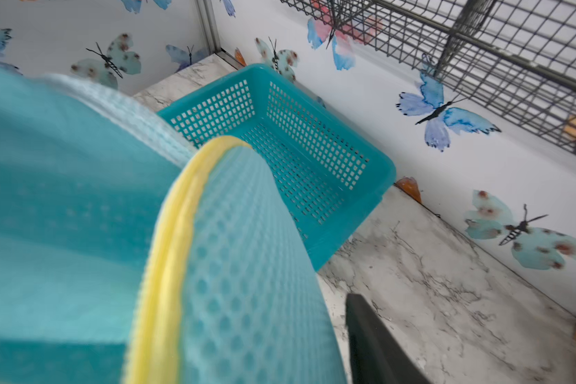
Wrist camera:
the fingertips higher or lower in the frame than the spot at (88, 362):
higher
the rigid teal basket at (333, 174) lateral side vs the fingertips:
right
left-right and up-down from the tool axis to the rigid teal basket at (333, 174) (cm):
right: 8.4 and down: 10.3
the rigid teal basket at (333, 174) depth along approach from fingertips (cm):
34.0
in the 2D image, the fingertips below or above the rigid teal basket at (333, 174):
below
